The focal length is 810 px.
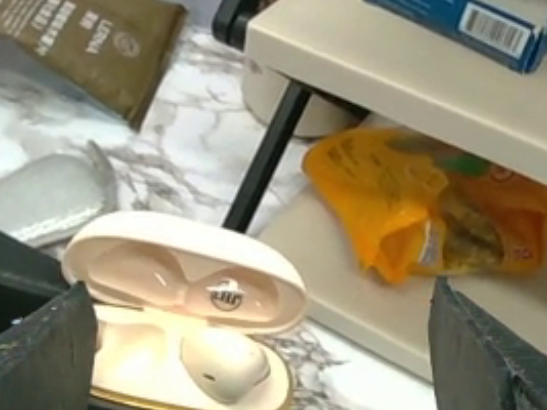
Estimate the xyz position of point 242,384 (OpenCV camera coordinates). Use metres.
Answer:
(-0.006, 0.036, 0.161)

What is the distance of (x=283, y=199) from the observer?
0.670m

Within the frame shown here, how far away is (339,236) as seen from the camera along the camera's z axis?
0.623 meters

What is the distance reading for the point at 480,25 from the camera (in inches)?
17.38

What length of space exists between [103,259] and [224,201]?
0.516m

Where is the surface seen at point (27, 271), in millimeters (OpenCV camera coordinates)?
(-53, 14, 176)

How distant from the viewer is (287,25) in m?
0.458

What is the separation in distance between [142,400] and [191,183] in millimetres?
543

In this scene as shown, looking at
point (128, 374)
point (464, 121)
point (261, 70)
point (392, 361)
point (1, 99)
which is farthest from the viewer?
point (1, 99)

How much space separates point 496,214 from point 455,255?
4.8 centimetres

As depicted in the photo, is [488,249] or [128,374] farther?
[488,249]

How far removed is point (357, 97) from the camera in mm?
443

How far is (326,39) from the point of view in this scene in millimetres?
451

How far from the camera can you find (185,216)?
0.669 meters

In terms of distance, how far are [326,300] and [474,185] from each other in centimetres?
13.6

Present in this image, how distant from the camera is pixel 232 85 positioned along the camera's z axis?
2.612ft

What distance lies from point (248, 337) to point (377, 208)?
1.318 ft

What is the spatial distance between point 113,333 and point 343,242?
18.15 inches

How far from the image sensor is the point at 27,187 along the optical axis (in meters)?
0.657

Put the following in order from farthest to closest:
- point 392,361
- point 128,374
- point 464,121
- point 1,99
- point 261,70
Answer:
point 1,99 → point 261,70 → point 392,361 → point 464,121 → point 128,374

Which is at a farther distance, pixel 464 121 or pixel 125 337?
pixel 464 121

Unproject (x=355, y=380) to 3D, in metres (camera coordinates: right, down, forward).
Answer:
(0.058, 0.124, 0.567)
